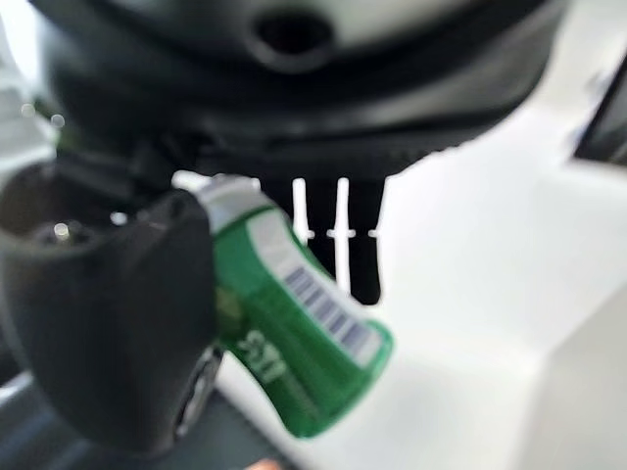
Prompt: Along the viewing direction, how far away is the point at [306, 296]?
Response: approximately 8.6 centimeters

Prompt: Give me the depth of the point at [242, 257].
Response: approximately 8.4 centimeters

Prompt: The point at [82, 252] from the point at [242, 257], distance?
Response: approximately 3.9 centimeters

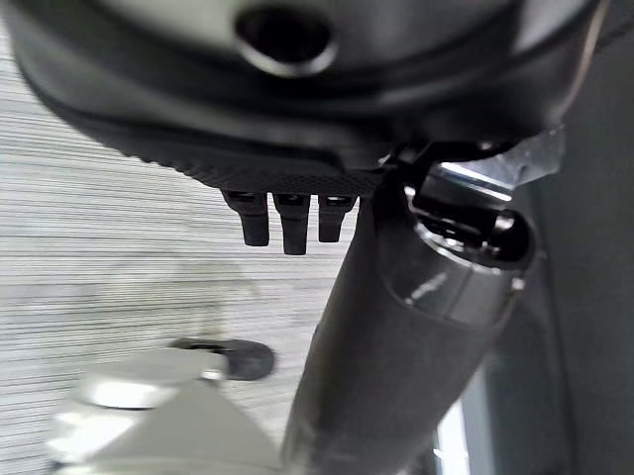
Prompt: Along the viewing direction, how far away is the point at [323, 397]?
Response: approximately 9.0 centimeters

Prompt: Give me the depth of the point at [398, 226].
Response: approximately 6.6 centimeters

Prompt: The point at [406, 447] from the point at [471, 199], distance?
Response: approximately 6.9 centimeters

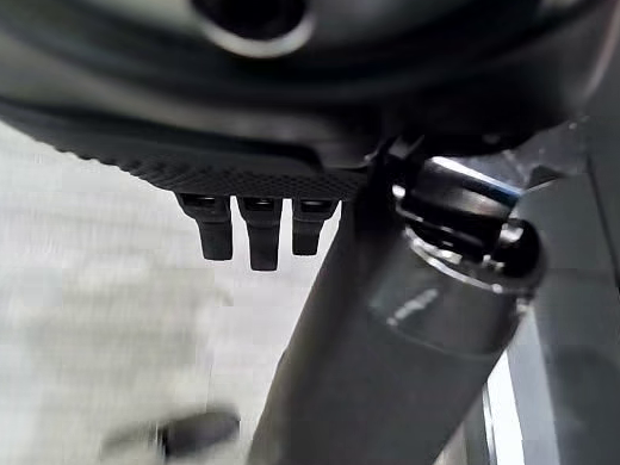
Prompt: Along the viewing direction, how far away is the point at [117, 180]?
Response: approximately 62.5 centimeters

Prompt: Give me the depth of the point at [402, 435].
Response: approximately 7.0 centimeters

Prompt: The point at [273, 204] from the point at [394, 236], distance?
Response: approximately 6.7 centimeters

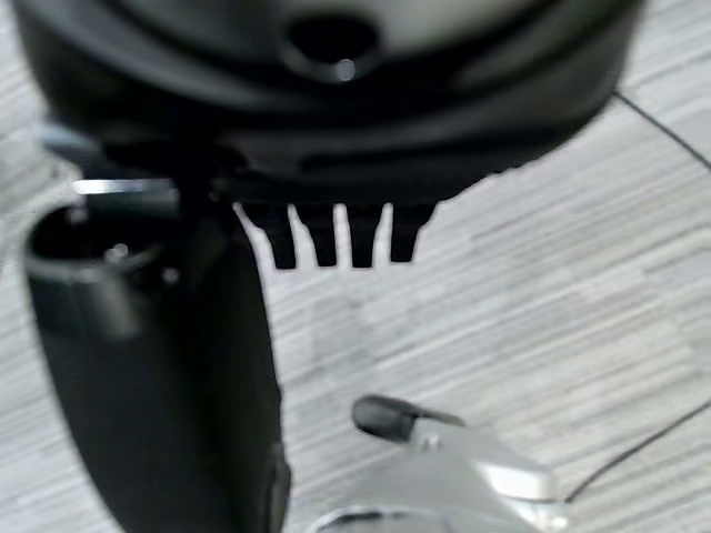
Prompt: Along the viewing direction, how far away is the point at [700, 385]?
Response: approximately 56.0 centimeters

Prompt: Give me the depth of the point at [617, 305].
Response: approximately 59.1 centimeters

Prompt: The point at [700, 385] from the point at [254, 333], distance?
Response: approximately 79.5 centimeters

